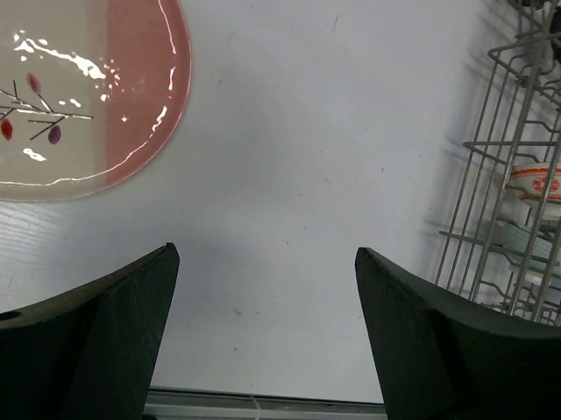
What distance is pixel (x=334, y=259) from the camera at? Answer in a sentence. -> The range from the camera to pixel (x=334, y=259) is 0.381 meters.
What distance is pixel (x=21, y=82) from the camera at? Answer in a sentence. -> The range from the camera to pixel (x=21, y=82) is 0.221 meters.
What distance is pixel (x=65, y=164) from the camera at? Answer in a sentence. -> The range from the camera to pixel (x=65, y=164) is 0.240 meters.
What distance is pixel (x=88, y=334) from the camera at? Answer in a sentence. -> The range from the camera to pixel (x=88, y=334) is 0.081 meters.
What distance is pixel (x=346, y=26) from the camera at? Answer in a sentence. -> The range from the camera to pixel (x=346, y=26) is 0.335 meters.
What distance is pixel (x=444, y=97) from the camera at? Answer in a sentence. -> The range from the camera to pixel (x=444, y=97) is 0.419 meters.
